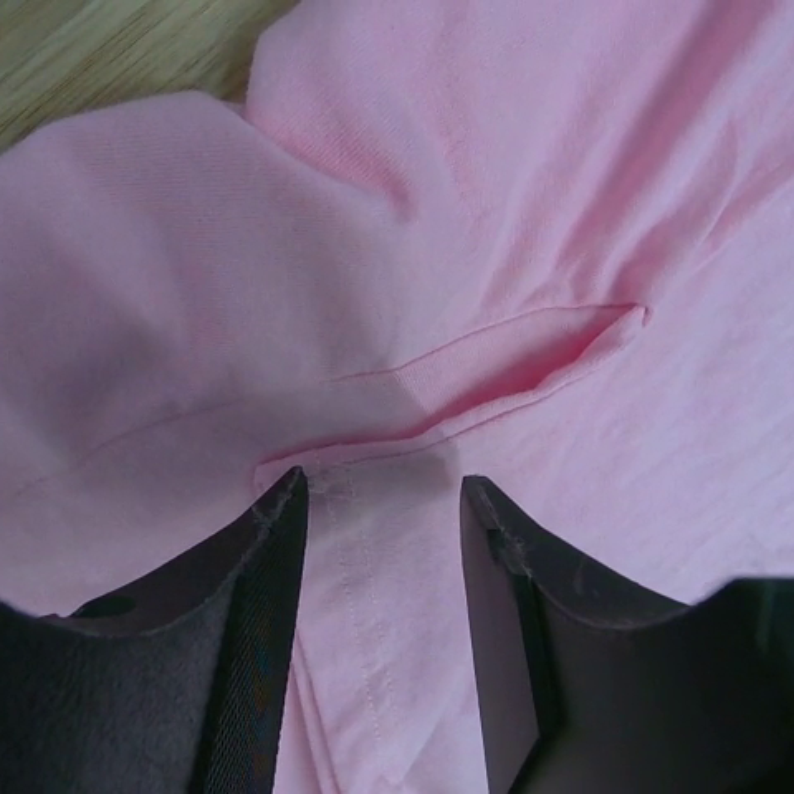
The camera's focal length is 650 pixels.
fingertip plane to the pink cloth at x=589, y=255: 5 cm
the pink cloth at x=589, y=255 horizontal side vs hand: Right
